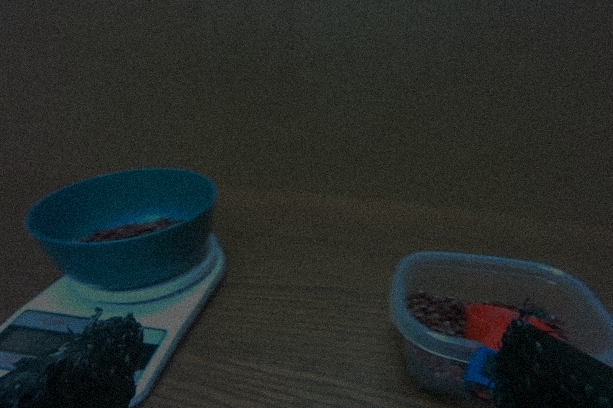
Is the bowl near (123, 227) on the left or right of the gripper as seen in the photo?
Left

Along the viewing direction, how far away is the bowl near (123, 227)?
About 0.418 metres

